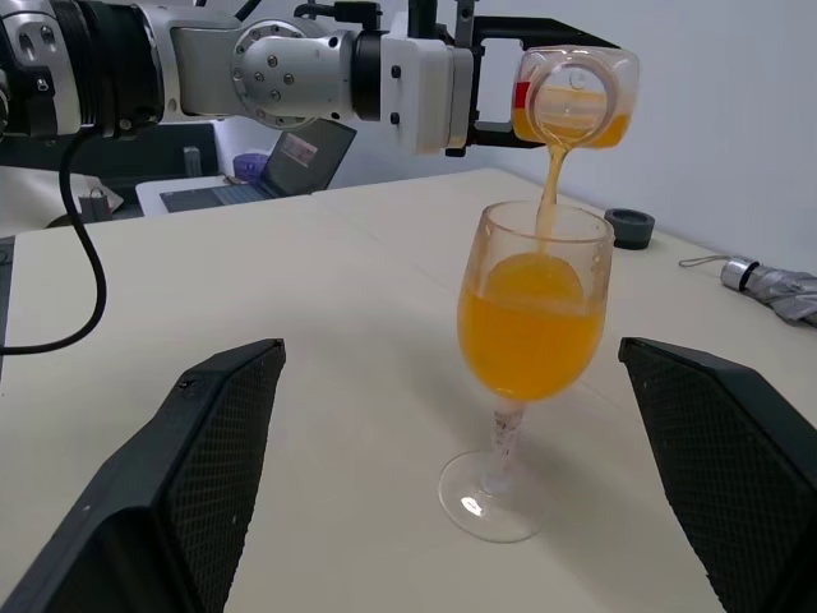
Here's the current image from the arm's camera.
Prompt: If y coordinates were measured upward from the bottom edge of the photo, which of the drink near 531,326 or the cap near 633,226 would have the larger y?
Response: the cap

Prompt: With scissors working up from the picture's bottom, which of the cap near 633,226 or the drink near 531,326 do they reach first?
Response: the drink

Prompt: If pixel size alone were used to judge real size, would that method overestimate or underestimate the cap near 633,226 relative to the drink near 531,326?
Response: underestimate

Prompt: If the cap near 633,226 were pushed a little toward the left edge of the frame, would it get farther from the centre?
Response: no

